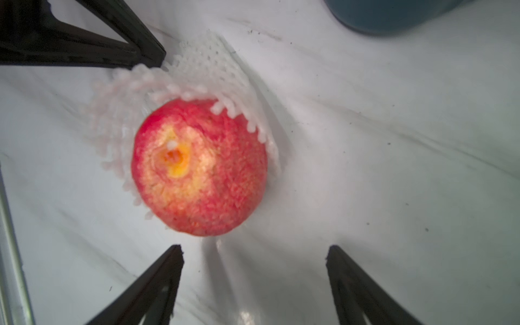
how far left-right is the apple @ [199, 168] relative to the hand left by 2.3 centimeters
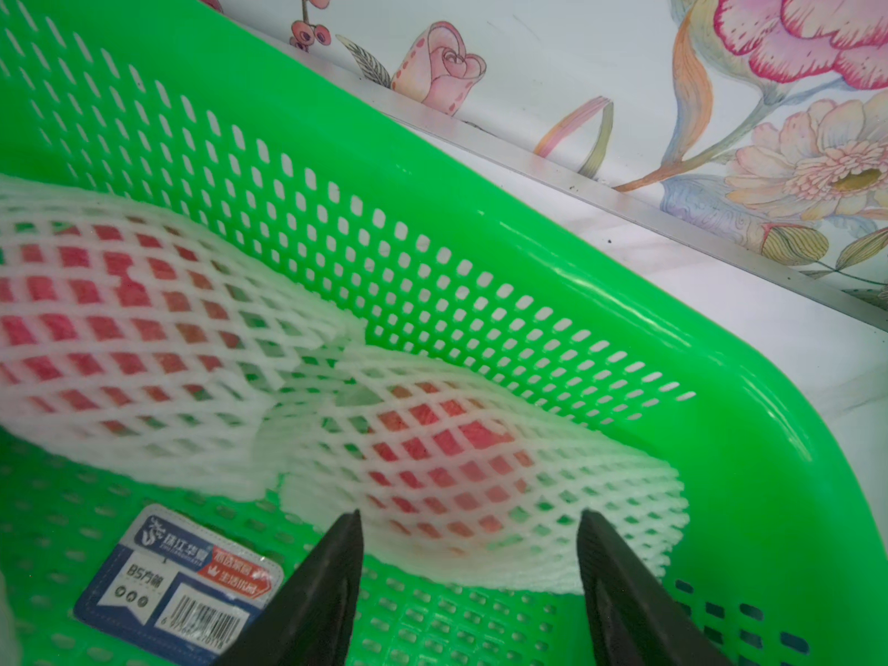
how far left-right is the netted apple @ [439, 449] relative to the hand left by 1.0 centimeters
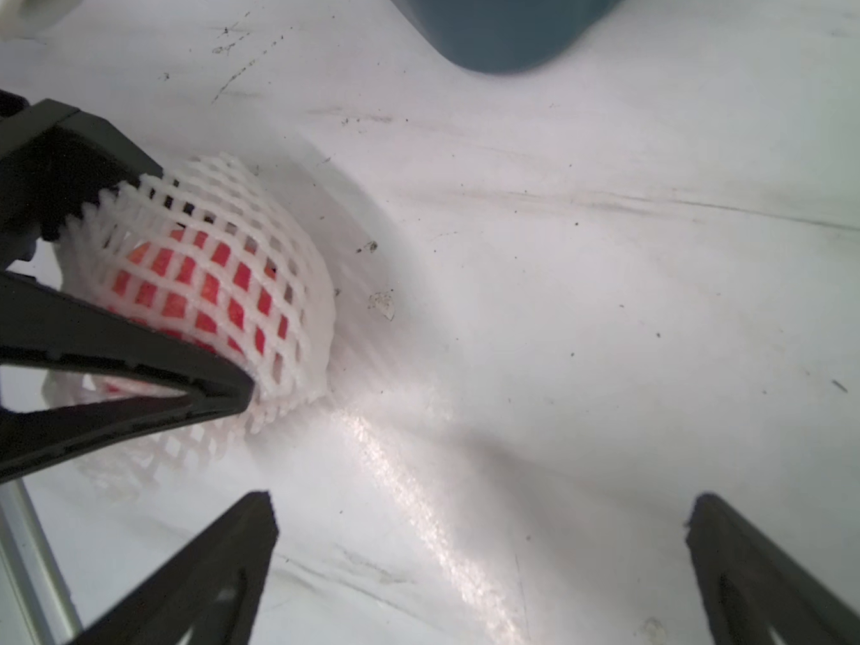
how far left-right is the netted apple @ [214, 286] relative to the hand left by 8.0 centimeters
